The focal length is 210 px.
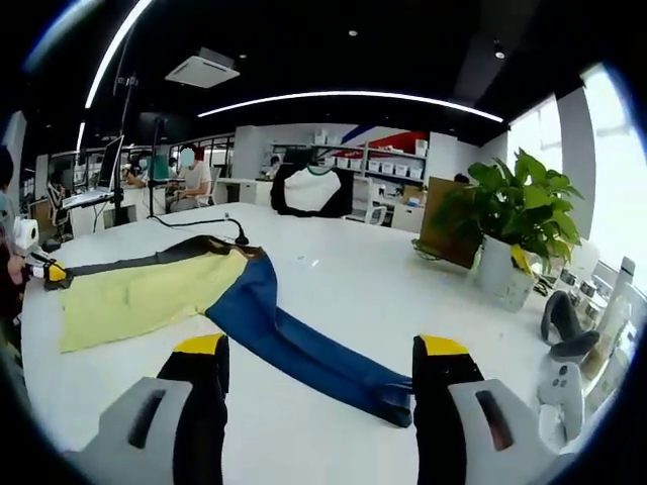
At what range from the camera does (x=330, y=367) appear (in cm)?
19.6

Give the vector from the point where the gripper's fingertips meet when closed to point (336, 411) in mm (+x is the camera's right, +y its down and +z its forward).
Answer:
(2, 97, 19)

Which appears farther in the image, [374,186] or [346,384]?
[374,186]

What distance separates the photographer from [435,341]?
8.8 cm

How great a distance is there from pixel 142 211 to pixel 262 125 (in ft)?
16.977

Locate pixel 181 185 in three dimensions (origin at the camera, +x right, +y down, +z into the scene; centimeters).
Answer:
(-161.4, -65.2, 202.4)

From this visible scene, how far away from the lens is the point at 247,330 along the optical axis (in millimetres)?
233

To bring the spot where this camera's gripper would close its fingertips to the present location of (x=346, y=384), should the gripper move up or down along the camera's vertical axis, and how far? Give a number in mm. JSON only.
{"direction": "down", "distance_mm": 86}

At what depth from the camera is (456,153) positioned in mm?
3878

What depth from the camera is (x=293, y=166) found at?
1.187 m

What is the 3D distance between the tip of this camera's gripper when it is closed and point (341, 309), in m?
0.193

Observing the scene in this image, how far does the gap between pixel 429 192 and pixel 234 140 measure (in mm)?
7153

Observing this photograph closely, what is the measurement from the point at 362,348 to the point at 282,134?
632.7 cm

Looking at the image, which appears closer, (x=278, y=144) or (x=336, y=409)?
(x=336, y=409)

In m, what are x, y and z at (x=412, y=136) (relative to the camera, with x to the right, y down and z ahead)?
(2.185, -2.503, 4.312)

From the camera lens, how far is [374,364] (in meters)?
0.200

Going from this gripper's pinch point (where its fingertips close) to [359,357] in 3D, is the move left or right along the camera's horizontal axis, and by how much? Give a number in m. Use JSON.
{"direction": "right", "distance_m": 0.031}

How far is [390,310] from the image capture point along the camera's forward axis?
1.051ft

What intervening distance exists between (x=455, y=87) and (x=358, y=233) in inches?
131.62

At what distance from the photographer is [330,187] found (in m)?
1.103

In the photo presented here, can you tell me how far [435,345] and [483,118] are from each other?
4.753 meters

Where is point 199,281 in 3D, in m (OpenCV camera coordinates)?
(-0.206, 0.067, 0.316)

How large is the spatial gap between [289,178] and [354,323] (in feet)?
3.389

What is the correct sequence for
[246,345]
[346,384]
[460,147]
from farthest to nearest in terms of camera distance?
[460,147] → [246,345] → [346,384]

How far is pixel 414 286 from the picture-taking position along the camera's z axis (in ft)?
1.346

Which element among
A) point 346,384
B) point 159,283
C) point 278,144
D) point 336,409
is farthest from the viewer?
point 278,144

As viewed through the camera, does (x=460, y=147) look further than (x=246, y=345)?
Yes
